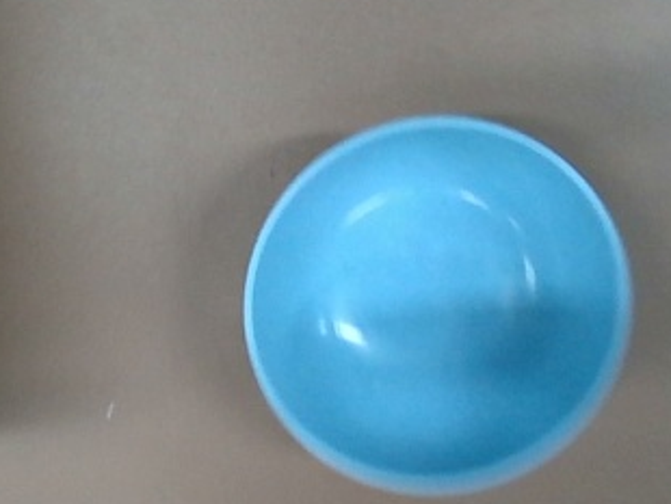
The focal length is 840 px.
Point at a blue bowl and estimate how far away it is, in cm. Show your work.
Pixel: (438, 293)
Opposite edges: (245, 306), (630, 306)
Span in the image = 630 - 245 = 385 px
Physical span ~ 13.9 cm
Depth = focal length * physical span / span in the image = 840 * 13.9 / 385 = 30.3 cm
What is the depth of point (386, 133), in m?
0.29
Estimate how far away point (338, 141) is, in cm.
33.7
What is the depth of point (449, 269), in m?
0.33
